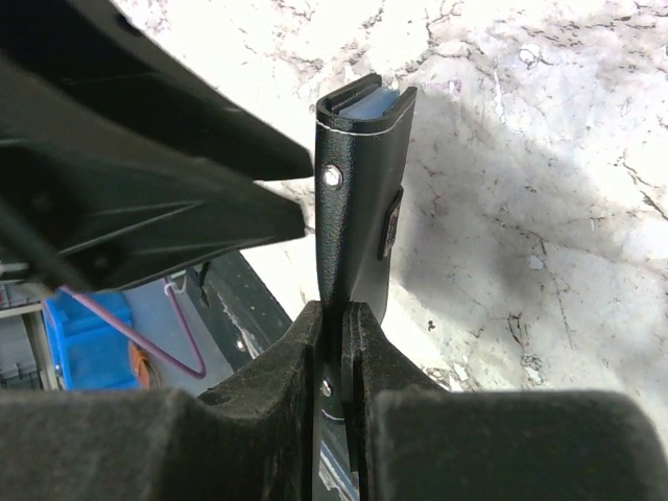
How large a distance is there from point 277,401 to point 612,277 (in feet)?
0.409

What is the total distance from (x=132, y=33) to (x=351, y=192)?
10.1 centimetres

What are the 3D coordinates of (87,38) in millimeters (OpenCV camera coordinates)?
(-79, -68, 149)

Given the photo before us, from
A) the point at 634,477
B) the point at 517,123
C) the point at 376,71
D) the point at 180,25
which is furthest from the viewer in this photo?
the point at 180,25

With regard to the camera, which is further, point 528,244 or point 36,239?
point 528,244

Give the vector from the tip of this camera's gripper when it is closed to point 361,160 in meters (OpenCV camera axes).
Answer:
(0.005, -0.042, -0.037)

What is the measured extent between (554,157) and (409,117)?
58mm

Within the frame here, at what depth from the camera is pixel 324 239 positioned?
0.124 metres

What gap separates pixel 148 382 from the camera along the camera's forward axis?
0.741m

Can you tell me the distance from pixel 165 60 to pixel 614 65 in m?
0.146

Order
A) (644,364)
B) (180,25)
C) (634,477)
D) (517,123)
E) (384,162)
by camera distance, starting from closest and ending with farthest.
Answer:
(634,477) → (384,162) → (644,364) → (517,123) → (180,25)

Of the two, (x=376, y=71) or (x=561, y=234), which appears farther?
(x=376, y=71)

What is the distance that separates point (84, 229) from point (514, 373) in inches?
6.61

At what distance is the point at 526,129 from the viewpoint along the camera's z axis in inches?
6.22

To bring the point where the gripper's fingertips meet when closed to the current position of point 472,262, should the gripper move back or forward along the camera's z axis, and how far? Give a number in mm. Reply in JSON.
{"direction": "forward", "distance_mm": 39}

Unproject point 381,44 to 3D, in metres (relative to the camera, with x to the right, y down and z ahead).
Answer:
(0.022, -0.096, 0.209)

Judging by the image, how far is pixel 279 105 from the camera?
290mm

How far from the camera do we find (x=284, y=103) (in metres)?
0.285

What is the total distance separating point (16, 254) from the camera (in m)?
0.147

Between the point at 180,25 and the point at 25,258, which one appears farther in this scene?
the point at 180,25

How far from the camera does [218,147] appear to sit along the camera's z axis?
0.178 m

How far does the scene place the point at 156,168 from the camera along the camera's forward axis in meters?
0.134

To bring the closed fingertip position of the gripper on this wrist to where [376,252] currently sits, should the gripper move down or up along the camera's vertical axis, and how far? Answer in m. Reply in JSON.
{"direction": "up", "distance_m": 0.019}

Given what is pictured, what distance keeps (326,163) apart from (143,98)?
0.087 metres

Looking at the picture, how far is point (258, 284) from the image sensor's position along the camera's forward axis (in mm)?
365

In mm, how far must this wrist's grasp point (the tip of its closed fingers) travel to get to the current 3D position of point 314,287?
148

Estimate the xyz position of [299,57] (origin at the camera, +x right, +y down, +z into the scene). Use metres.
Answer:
(-0.020, -0.111, 0.263)
